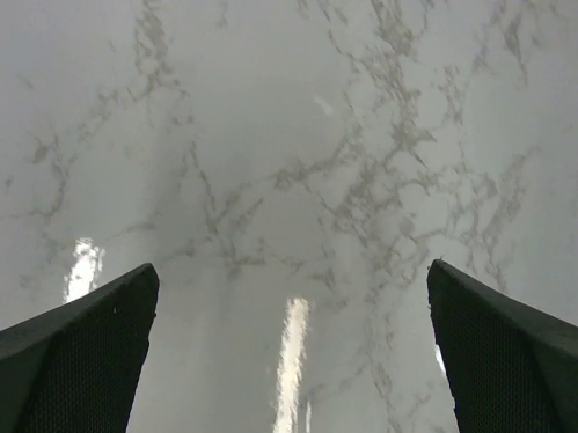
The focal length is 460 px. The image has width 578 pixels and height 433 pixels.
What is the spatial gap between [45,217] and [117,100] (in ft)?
0.25

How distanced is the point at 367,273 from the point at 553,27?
0.25 metres

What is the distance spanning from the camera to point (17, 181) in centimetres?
24.4

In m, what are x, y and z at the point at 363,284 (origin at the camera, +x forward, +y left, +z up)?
(0.291, -0.048, -0.044)

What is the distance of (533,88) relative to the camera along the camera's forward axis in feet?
1.11

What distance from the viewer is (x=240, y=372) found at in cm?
26.8

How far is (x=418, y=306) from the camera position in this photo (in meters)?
0.30

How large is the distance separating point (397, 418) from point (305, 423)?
6.3 centimetres

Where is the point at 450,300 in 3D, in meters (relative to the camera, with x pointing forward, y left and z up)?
(0.130, -0.046, -0.024)

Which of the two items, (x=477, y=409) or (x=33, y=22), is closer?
(x=477, y=409)

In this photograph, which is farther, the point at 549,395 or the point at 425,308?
the point at 425,308

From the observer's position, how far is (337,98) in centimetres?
29.5

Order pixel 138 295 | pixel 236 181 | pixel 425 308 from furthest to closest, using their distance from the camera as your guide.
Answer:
pixel 425 308 > pixel 236 181 > pixel 138 295

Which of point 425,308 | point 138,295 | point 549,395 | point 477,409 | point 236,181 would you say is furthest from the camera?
point 425,308

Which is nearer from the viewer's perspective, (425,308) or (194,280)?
(194,280)

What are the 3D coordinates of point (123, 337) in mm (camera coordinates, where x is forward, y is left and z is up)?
(121, 44, -32)

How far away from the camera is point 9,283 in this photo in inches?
9.43

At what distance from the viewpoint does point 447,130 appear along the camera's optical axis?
315 millimetres

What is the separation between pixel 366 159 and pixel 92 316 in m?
0.23

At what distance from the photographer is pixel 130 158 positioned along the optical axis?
260 mm

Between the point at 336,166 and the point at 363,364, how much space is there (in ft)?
0.42

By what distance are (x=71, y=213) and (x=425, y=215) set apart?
0.723ft

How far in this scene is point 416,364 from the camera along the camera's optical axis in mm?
297
